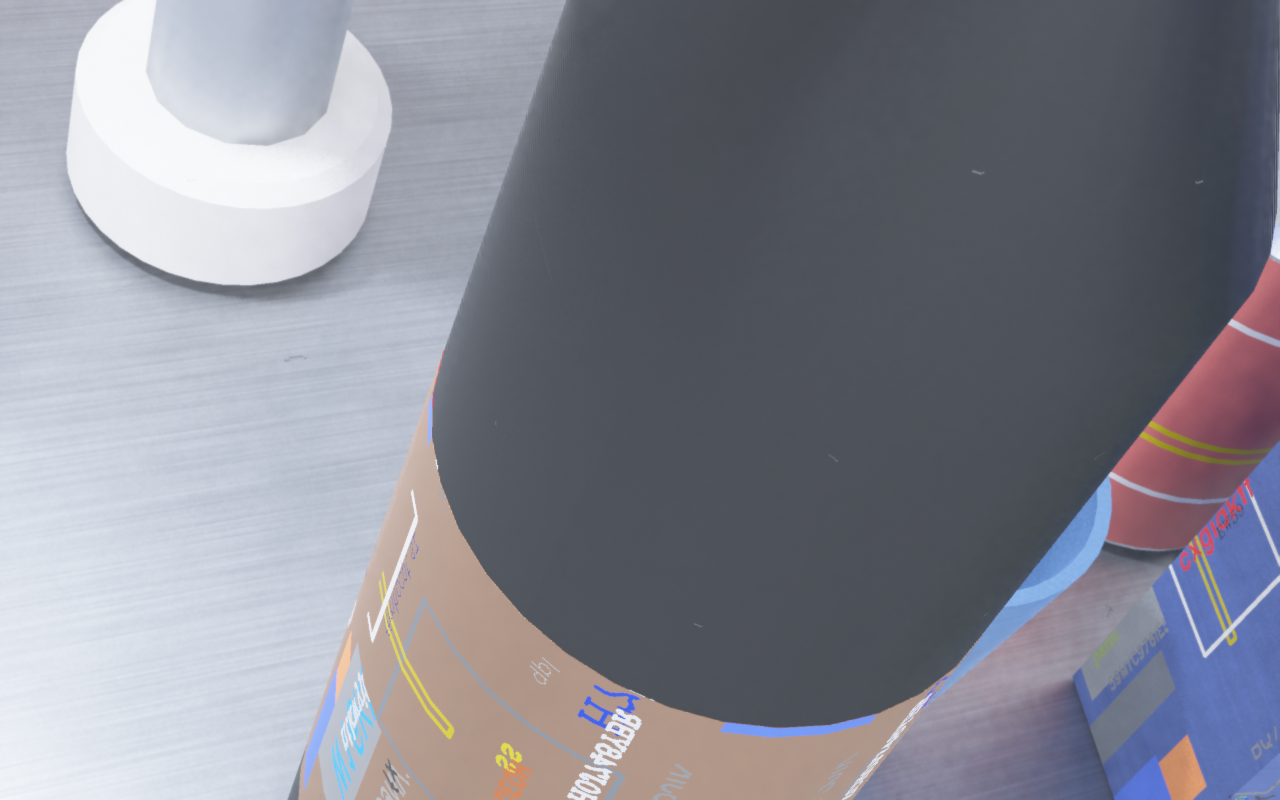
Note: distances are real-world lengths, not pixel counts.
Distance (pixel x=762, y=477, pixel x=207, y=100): 0.265 m
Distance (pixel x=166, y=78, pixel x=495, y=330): 0.234 m
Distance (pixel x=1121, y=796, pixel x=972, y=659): 0.084 m
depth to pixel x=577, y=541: 0.267 m
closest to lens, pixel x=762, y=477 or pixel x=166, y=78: pixel x=762, y=477
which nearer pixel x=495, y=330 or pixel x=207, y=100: pixel x=495, y=330
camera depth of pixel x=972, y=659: 0.422 m
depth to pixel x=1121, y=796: 0.482 m
